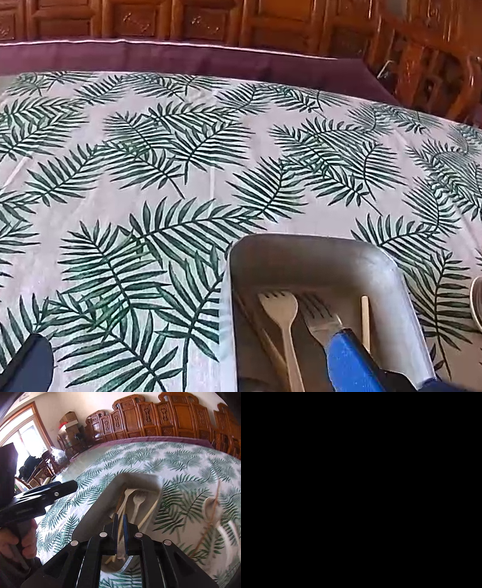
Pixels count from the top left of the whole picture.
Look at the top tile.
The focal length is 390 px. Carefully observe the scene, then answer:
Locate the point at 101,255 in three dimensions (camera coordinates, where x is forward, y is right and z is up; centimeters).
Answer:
(28.1, -10.8, -4.5)

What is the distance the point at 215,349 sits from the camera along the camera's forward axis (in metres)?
0.238

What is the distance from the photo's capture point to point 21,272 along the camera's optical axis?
252mm

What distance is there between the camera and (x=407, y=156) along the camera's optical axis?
0.508 m

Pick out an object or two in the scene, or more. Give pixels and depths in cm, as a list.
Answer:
- metal fork (320,314): 27.1 cm
- leaf-print tablecloth (81,195): 33.3 cm
- pale fork (286,345): 22.6 cm

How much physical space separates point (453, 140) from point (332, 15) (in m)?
0.736

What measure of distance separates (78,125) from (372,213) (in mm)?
352

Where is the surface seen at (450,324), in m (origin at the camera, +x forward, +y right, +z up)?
(0.286, 0.186, -0.105)

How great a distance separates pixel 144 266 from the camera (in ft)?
0.918

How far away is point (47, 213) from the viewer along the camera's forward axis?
30.7cm

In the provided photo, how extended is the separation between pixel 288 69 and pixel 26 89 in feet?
2.373

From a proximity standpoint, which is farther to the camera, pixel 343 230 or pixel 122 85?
pixel 122 85

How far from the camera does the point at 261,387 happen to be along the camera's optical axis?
21.8 centimetres

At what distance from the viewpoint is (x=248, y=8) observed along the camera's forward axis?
1.122 m

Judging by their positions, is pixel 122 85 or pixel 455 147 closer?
pixel 122 85

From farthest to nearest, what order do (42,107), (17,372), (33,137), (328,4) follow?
(328,4) → (42,107) → (33,137) → (17,372)

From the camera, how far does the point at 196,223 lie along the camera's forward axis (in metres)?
0.329

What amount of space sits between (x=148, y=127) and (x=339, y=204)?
0.779ft
